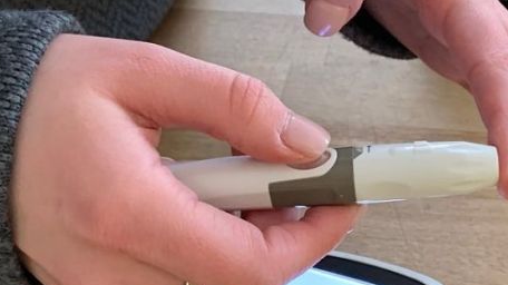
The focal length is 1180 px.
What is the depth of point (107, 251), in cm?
30.8
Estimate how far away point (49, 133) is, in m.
0.302
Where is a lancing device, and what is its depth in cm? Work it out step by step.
Pixel: (343, 176)
Opposite edges: (178, 180), (498, 166)
Size in the image = √((498 - 178)² + (180 - 166)²) = 320 px
True size ≈ 8.7 cm
Distance from the camera = focal length × true size / size in the image = 1180 × 8.7 / 320 = 32.1 cm
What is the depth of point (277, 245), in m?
0.320
